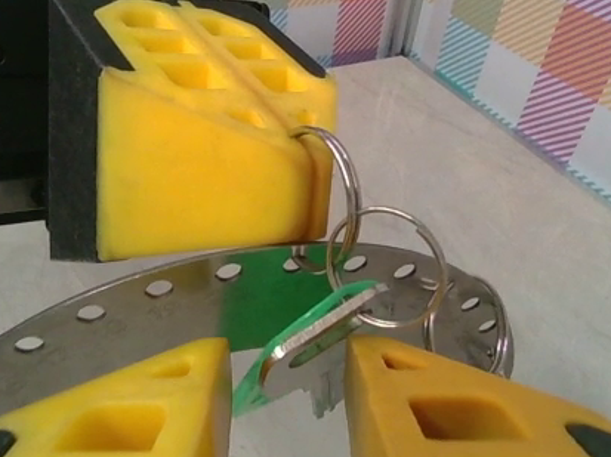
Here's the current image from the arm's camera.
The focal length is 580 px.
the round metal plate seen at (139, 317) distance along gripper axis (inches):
0.8
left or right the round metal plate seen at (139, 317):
left
